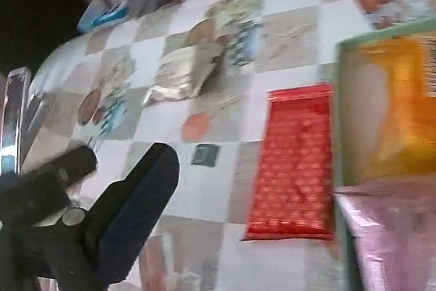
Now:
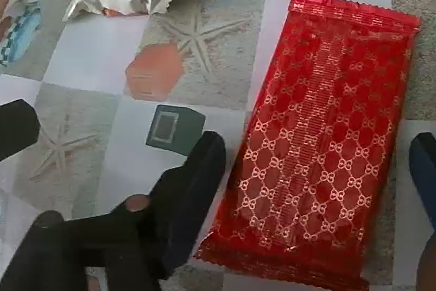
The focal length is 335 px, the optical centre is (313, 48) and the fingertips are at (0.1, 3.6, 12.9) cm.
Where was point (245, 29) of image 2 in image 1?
[241, 99]
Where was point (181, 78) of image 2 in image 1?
[209, 129]
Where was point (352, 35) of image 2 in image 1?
[297, 105]
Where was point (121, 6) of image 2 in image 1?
[174, 95]
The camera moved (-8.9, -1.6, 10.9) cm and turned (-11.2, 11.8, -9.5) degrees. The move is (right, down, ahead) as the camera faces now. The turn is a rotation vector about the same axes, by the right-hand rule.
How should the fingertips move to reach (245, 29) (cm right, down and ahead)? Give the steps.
Same point in image 1: (241, 99)
Lens distortion: small
Without the rotation = (241, 99) rotated by (11.2, -11.8, 9.5) degrees = (163, 15)
Parallax in x = 163 − 245 = -82 px
Pixels from centre = 163 − 313 = -150 px
Depth = (focal length × move right − pixels from centre × move ahead) ÷ parallax = (335 × (-8.9) − (-150) × 10.9) ÷ (-82) = (-2981.5 − (-1635)) ÷ (-82) = -1346.5 ÷ (-82) = 16.4 cm
Right of the camera = (x − centre x) × depth ÷ focal length = (245 − 313) × 16.4 ÷ 335 = -3.3 cm
Down from the camera = (y − centre y) × depth ÷ focal length = (29 − 48) × 16.4 ÷ 335 = -0.9 cm
Offset = (right, down, depth) − fingertips = (-3.3, -0.9, 16.4) − (0.1, 3.6, 12.9) = (-3.4, -4.5, 3.5) cm
If I closed now, would that point be between the fingertips? no
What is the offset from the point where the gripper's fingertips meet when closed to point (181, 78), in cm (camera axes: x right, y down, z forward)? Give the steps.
Same point in image 1: (209, 129)
Lens distortion: too large to triangulate
Depth by eye ≈ 14.2 cm
Right of the camera ≈ -5.9 cm
Down from the camera ≈ 1.3 cm
Offset = (right, down, depth) − fingertips = (-5.9, 1.3, 14.2) − (0.1, 3.6, 12.9) = (-6.0, -2.3, 1.3) cm
If I closed now, would that point be between the fingertips? no
